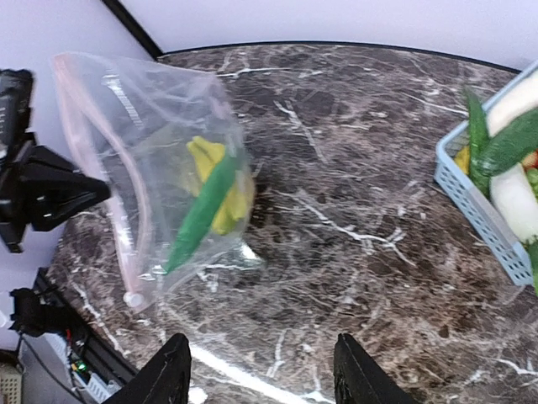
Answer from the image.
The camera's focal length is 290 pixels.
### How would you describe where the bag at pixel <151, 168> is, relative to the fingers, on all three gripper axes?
left 8.4 centimeters, up 2.1 centimeters, forward 13.4 centimeters

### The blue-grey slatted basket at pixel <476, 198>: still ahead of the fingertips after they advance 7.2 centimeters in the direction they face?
yes

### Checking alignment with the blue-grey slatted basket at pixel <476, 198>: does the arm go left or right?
right

